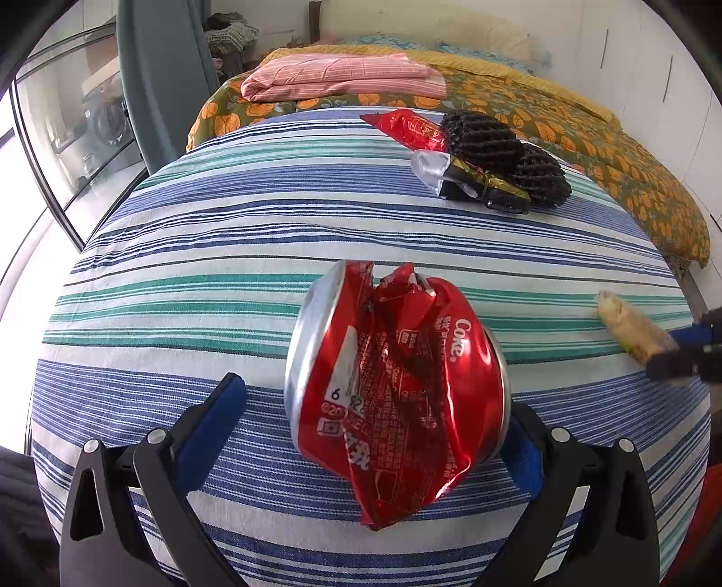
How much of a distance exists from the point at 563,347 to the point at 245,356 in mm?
166

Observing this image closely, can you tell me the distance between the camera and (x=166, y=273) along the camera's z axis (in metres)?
0.149

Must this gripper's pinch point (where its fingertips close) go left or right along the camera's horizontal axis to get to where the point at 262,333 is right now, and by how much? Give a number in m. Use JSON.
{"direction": "left", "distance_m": 0.047}

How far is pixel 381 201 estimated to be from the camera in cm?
18.8

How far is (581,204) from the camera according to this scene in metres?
0.216

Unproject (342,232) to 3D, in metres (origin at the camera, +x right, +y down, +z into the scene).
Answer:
(-0.011, -0.043, 0.167)

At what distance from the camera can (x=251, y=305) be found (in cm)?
13.5

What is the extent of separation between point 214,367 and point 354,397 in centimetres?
8.0

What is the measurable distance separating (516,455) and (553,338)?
0.273 ft

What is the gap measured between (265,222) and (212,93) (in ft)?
6.027

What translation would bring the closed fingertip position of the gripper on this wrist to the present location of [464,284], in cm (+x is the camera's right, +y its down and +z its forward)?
(5.7, -4.4, 1.5)

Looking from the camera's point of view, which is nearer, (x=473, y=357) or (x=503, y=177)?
(x=473, y=357)

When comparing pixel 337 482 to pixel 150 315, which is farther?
pixel 150 315

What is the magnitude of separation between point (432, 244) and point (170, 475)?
0.169 meters

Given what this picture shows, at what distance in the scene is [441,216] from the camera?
0.592 ft

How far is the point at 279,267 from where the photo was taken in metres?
0.151

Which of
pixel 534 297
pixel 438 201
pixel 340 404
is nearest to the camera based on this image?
pixel 340 404

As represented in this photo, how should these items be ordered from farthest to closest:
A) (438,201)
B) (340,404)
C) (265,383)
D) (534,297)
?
(438,201) > (534,297) > (265,383) > (340,404)

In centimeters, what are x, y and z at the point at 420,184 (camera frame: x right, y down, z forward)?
(4.8, -9.3, 20.4)

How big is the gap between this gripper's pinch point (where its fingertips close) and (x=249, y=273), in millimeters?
83

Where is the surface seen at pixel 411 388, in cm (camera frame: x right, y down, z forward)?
(1.5, 2.6, 7.9)

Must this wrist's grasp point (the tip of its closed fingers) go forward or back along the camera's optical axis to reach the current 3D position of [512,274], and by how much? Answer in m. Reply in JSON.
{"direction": "forward", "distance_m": 0.021}

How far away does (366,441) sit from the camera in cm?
7.2

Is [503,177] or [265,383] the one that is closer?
[265,383]

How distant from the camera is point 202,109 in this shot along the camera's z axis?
0.331 meters

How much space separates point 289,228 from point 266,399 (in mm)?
108

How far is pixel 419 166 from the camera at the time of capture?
0.586 feet
